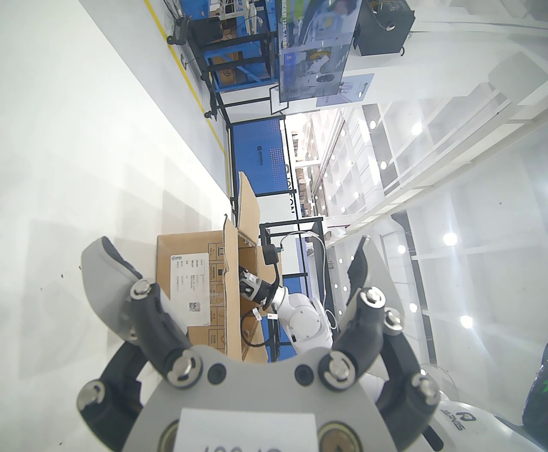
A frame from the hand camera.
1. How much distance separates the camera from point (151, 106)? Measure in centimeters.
Close to 40.7 cm.
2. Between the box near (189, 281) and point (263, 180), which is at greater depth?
I think point (263, 180).
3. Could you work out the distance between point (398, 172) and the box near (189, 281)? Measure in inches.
Estimated: 212.1 in.
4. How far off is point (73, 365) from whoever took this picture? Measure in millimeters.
It's roughly 211 mm from the lens.
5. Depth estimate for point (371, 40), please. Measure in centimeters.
The depth is 269.1 cm.
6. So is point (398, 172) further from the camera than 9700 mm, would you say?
No.
